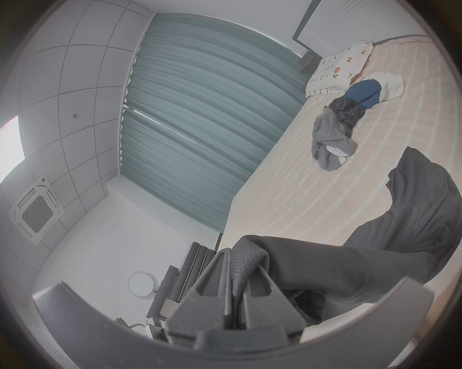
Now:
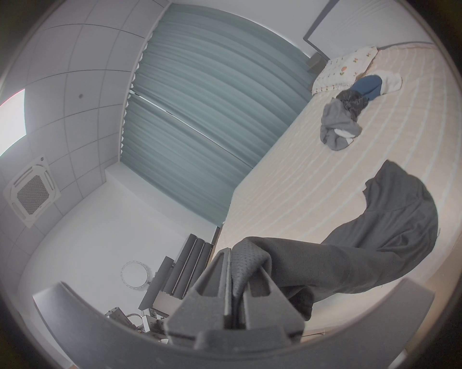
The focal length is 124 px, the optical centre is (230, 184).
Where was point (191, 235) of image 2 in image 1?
[194, 243]
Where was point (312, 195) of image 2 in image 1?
[300, 220]
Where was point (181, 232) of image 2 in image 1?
[184, 240]
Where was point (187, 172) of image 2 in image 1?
[186, 182]
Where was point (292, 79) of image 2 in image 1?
[285, 82]
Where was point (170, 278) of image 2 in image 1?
[175, 286]
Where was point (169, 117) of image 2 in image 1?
[164, 129]
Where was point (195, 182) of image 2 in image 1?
[194, 192]
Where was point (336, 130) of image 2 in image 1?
[327, 147]
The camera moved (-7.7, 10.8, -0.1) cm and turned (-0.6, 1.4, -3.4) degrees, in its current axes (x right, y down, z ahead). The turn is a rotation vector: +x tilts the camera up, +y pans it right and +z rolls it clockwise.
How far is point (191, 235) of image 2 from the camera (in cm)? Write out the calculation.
Match in image 1: (194, 243)
Lens distortion: small
With the camera's turn undone = (194, 243) rotated by (0.6, -1.4, 3.4) degrees = (187, 240)
Shift in y = 240 - 235 = 5 px, too small to triangulate
Depth by eye ≈ 233.8 cm
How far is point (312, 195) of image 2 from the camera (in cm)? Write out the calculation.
Match in image 1: (300, 220)
Lens distortion: too large to triangulate
Depth by eye ≈ 44.2 cm
